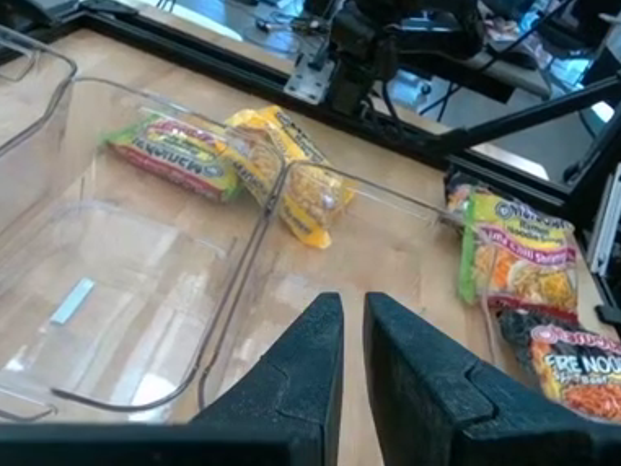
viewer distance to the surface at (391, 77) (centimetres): 70
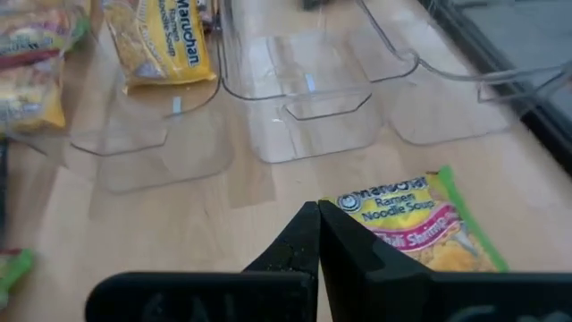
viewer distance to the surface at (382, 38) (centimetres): 43
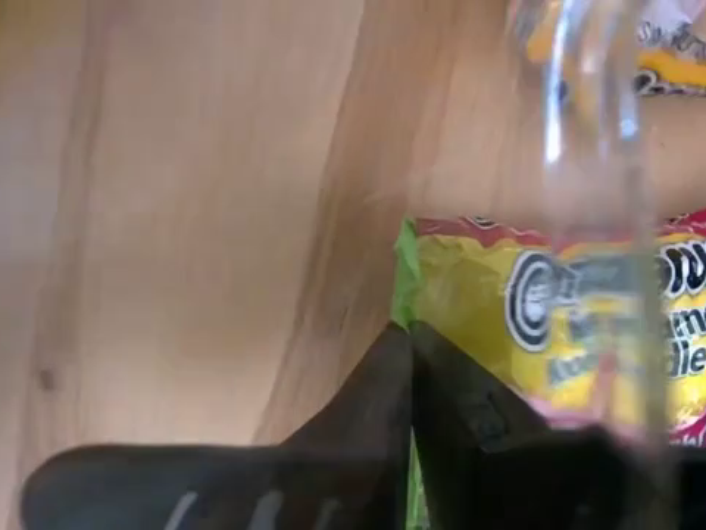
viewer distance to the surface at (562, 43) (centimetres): 12
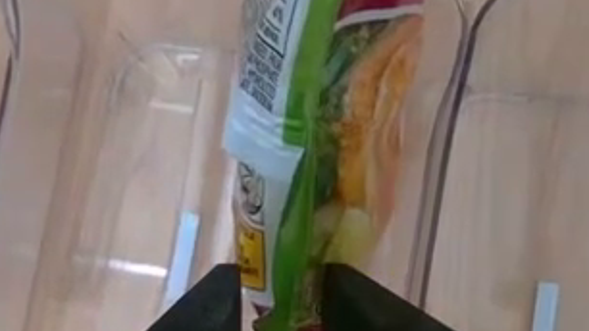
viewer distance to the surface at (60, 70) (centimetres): 33
